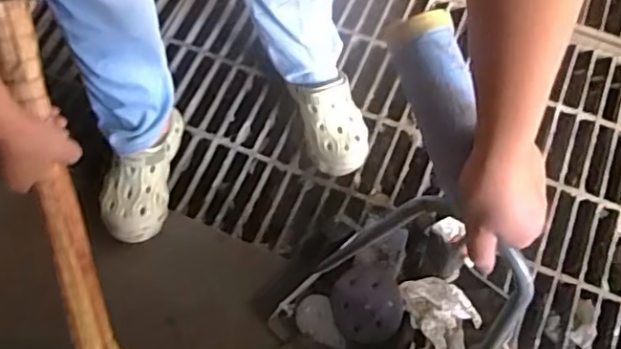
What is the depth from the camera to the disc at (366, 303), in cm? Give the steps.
Opposite edges: (366, 262), (366, 346)
True size parallel to the image plane: about 13.3 cm
Size in pixels = 346 - 262 = 84 px
Focal length: about 590 px
Depth = focal length * true size / size in pixels = 590 * 13.3 / 84 = 93.4 cm
